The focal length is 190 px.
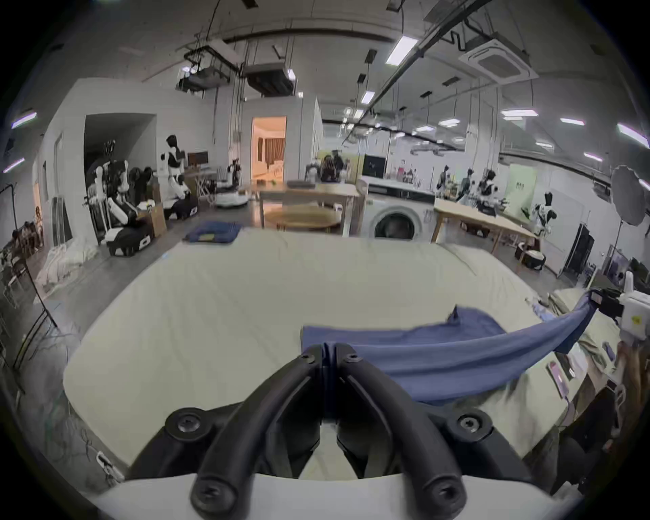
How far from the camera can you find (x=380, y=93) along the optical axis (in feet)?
16.068

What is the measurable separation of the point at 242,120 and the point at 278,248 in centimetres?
631.5

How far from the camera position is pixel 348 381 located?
0.077 metres

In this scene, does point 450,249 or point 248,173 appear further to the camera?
point 248,173

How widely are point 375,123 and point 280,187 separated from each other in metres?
7.909

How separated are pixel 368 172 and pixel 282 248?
748.3 centimetres

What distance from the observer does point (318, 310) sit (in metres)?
0.525

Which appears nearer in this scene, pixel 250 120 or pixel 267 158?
pixel 250 120

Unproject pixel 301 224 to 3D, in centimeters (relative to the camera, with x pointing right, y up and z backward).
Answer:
(-20.2, 30.1, -158.1)

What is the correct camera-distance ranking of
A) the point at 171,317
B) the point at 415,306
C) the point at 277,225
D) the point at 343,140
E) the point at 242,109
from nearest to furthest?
the point at 171,317 → the point at 415,306 → the point at 277,225 → the point at 242,109 → the point at 343,140

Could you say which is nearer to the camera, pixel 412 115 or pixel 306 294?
pixel 306 294

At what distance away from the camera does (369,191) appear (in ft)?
4.369

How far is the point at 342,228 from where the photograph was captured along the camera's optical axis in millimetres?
1793

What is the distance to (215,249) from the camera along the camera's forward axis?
764mm

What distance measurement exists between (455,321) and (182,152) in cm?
405.3

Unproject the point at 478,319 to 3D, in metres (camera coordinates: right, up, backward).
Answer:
(0.496, -0.190, -0.477)

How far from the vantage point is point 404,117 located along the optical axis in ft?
21.149

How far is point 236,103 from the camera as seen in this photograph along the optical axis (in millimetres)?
4088

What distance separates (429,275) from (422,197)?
86.0 centimetres

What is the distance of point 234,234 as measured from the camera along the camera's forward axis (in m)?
0.887

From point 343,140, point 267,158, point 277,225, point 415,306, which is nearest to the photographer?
point 415,306

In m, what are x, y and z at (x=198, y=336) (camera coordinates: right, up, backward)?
(-0.312, -0.185, -0.384)

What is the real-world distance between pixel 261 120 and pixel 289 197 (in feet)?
18.031
